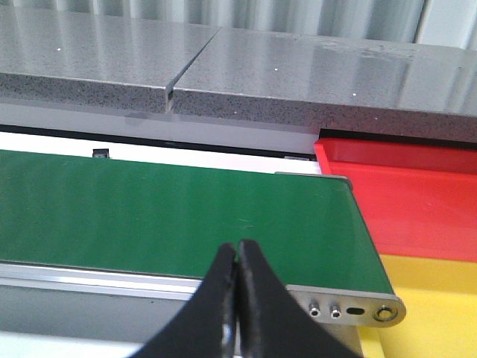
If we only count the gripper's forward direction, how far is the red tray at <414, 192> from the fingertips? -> 14.1 inches along the approach axis.
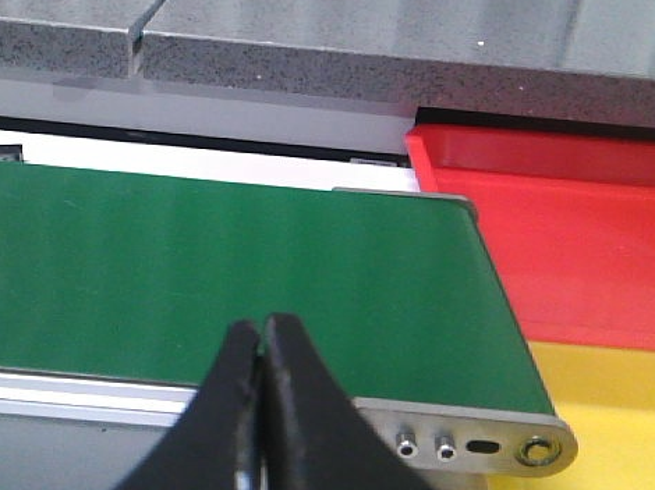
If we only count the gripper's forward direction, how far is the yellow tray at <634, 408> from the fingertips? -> 7.2 inches along the approach axis.
